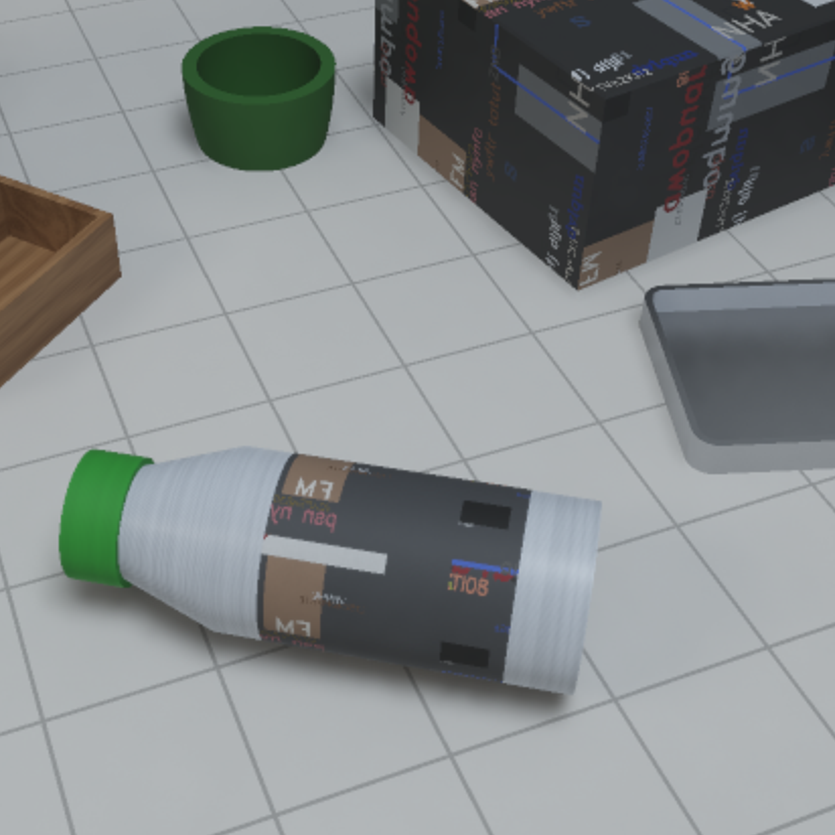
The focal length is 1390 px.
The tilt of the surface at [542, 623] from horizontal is 58 degrees.
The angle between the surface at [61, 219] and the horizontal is 90 degrees.
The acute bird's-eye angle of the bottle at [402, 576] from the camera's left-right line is 10 degrees.
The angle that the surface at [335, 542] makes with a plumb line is 57 degrees.
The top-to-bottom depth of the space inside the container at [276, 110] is 1 inch.
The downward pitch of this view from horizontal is 44 degrees.
